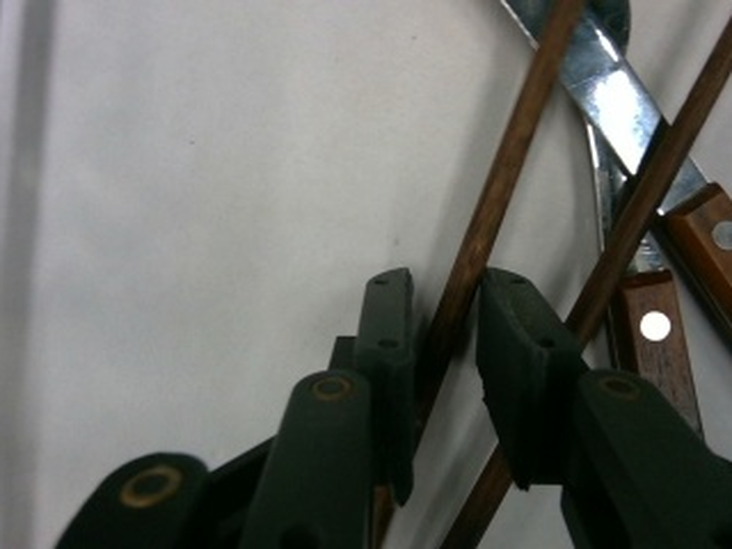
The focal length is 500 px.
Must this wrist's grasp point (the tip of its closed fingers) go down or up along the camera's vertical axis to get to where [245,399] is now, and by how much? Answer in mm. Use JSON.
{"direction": "down", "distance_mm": 22}

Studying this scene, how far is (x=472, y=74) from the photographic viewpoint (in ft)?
0.348

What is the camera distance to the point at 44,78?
117 mm

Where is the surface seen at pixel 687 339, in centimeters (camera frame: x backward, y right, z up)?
(-10.3, 7.0, -1.4)

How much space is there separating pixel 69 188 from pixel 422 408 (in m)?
0.094

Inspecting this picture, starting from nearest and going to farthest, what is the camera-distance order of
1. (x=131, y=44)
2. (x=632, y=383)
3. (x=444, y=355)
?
1. (x=632, y=383)
2. (x=444, y=355)
3. (x=131, y=44)

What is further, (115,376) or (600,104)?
(115,376)

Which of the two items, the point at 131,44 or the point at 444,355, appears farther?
the point at 131,44

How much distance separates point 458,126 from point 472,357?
50 millimetres

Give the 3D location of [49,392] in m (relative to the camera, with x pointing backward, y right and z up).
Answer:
(-0.119, -0.073, -0.027)

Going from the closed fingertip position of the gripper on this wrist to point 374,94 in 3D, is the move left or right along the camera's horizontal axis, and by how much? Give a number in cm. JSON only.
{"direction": "left", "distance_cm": 1.7}

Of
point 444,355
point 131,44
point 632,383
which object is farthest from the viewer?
point 131,44

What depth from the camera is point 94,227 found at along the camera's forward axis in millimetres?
117

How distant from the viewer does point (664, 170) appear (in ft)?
0.304

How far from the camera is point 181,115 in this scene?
0.373 ft

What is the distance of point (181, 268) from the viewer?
0.376ft

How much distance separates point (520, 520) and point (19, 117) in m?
0.145

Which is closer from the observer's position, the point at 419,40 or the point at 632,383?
the point at 632,383

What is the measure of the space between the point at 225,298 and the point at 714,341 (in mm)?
109

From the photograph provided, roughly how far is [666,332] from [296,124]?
0.292 feet

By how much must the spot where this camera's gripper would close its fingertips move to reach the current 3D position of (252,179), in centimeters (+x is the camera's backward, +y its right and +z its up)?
(-0.1, -4.4, 2.8)

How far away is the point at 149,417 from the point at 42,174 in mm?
60

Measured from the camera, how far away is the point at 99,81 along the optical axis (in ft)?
0.379

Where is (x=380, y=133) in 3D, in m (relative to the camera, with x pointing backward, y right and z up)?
(-0.109, 0.004, 0.031)

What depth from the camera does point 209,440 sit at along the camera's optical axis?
0.378 ft

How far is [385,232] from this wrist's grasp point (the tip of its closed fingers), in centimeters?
2.2

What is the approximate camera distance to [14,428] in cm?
12.0
